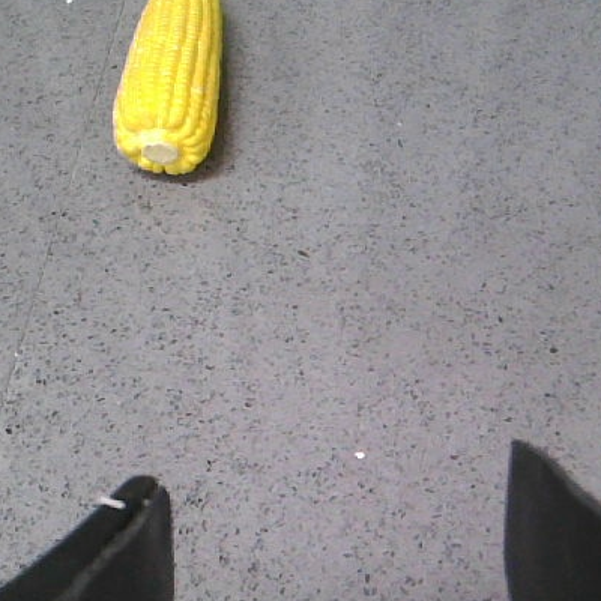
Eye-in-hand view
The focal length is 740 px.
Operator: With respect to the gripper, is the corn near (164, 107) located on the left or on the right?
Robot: Left.
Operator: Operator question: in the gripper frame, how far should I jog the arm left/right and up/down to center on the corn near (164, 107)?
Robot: 86 millimeters left and 41 millimeters up.
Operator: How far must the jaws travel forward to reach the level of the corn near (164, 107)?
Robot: 282 millimeters.
